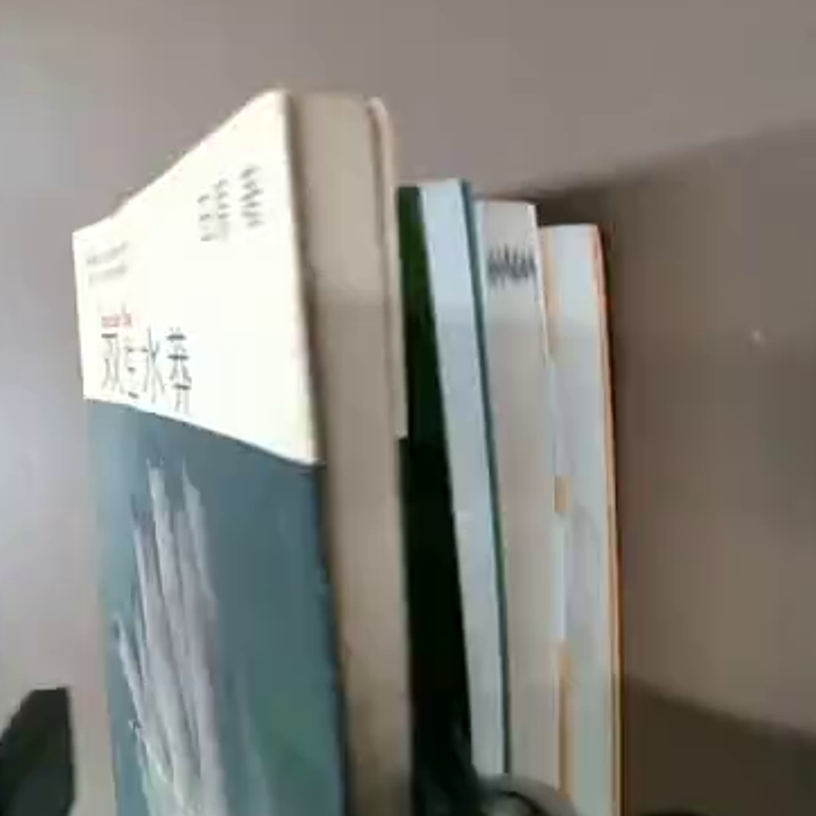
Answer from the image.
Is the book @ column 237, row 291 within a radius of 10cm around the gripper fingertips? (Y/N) Y.
